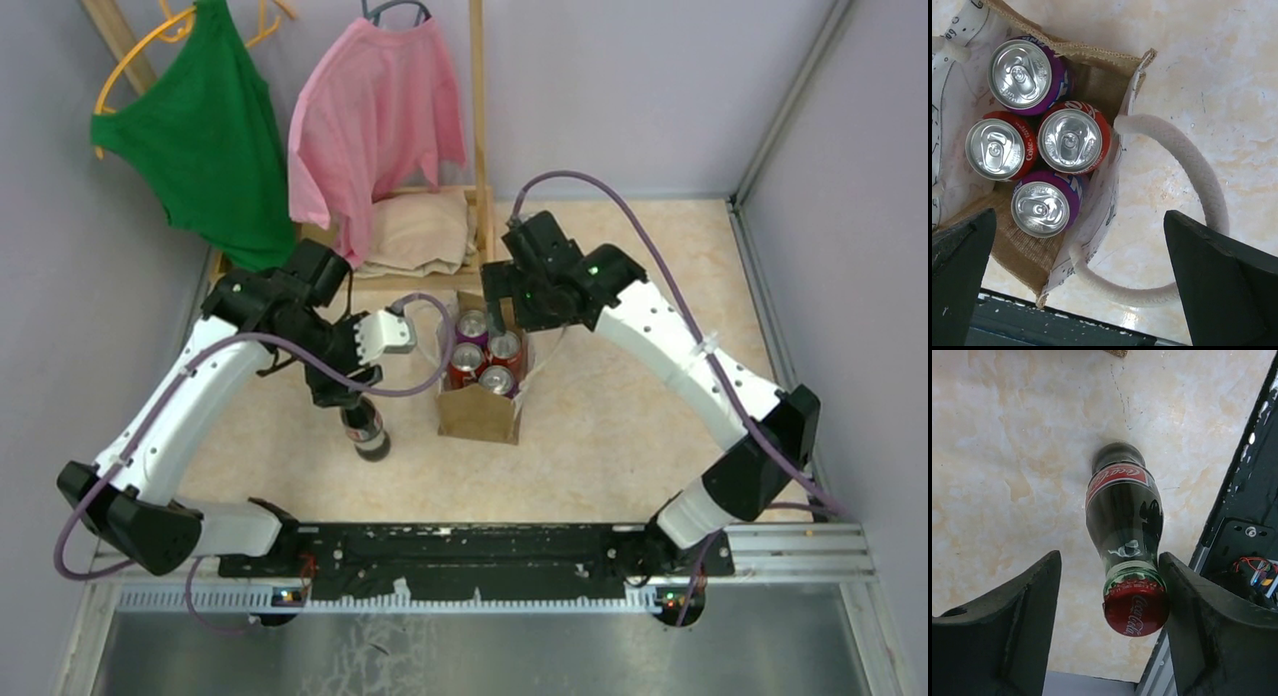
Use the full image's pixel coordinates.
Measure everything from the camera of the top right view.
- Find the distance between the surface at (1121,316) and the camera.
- 409 millimetres.
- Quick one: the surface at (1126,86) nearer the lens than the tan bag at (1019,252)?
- No.
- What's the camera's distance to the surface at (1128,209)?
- 370 millimetres.
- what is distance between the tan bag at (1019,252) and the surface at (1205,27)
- 304 millimetres.
